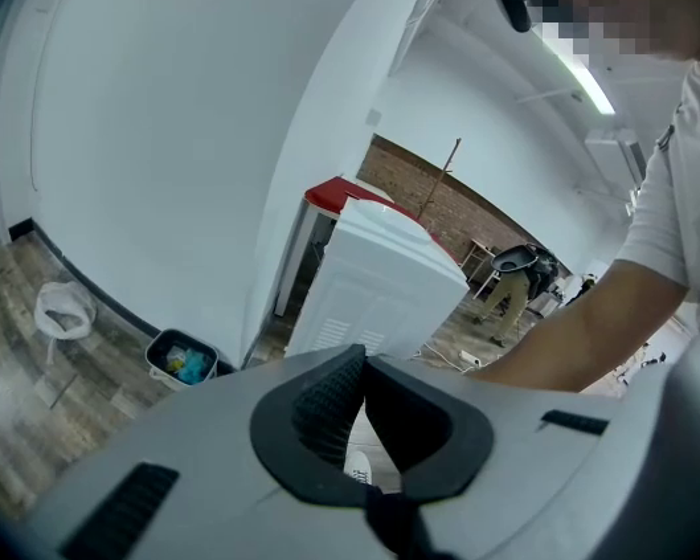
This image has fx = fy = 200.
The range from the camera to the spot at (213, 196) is 0.39 m.
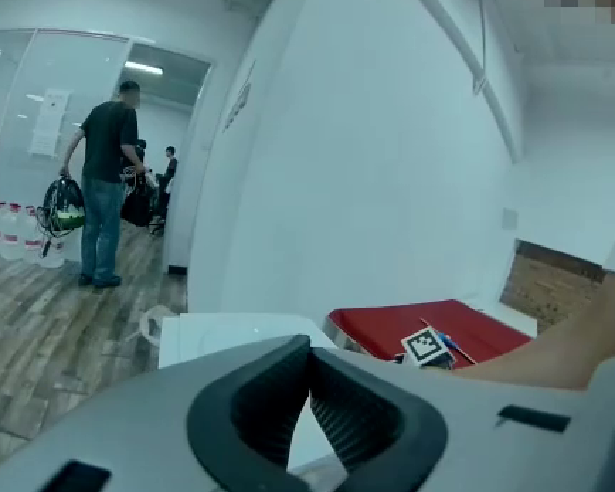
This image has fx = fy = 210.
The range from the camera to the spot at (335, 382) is 0.08 m.
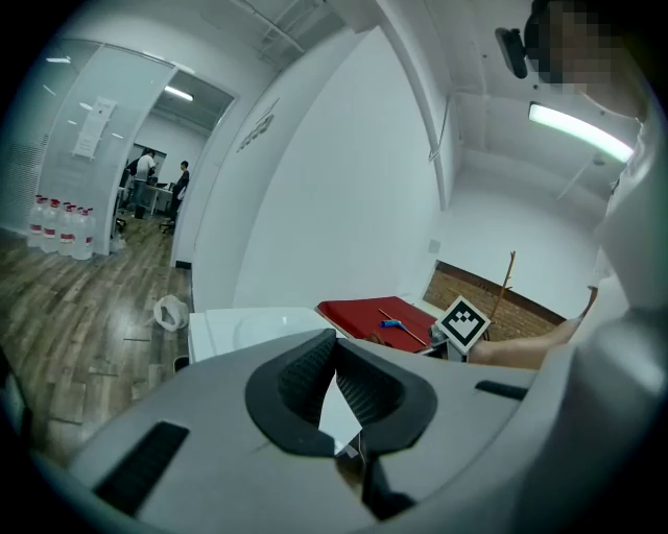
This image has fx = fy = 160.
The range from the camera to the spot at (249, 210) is 0.42 m.
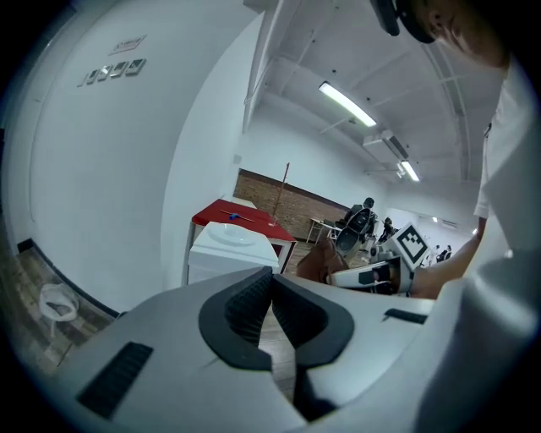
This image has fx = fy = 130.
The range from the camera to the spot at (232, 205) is 1.68 m.
